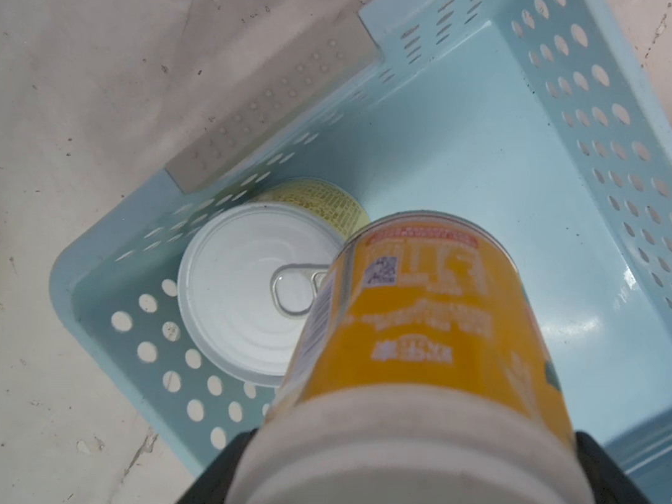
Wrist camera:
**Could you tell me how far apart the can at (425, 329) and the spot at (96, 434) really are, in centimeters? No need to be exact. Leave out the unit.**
29

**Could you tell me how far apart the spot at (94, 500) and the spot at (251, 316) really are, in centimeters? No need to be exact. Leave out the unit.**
21

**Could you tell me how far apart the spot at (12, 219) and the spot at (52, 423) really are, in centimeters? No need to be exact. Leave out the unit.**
12

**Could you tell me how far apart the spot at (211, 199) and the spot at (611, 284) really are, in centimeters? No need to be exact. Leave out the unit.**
21

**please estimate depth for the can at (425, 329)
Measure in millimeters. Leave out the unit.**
78

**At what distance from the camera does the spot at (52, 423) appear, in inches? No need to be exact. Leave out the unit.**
12

